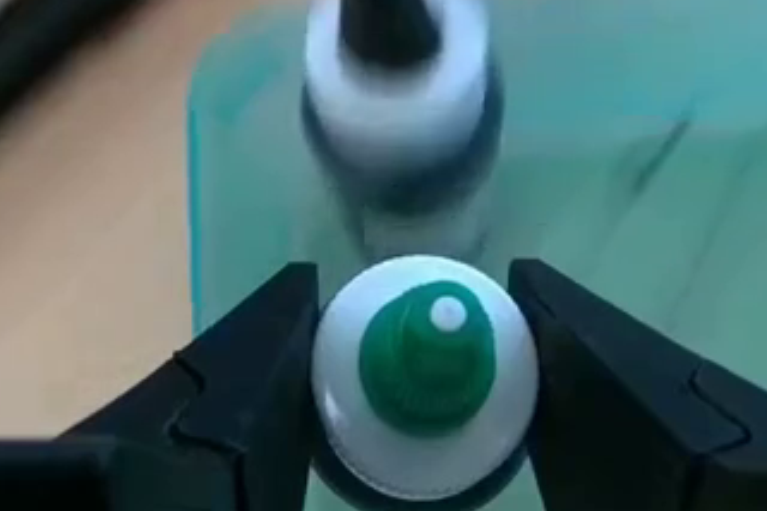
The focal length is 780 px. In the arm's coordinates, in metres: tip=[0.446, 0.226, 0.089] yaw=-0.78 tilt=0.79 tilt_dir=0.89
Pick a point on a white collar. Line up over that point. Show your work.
White collar: pixel (401, 113)
Spot straight below the gripper: (421, 300)
Error right in the picture ≈ -0.001 m
Error up in the picture ≈ 0.023 m
Picture right, in the arm's axes = (cos(yaw), sin(yaw)) = (cos(-0.78), sin(-0.78)) = (0.711, -0.703)
Picture up, in the arm's axes = (-sin(yaw), cos(yaw)) = (0.703, 0.711)
Move = error right × picture right + error up × picture up = -0.001 × (0.711, -0.703) + 0.023 × (0.703, 0.711) = (0.015, 0.017) m
New position = tip + move = (0.446, 0.226) + (0.015, 0.017) = (0.461, 0.243) m
Distance to move = √(0.015² + 0.017²) = 0.023 m
Lined up already (within 0.02 m)? 0.023 ≥ 0.02, so no
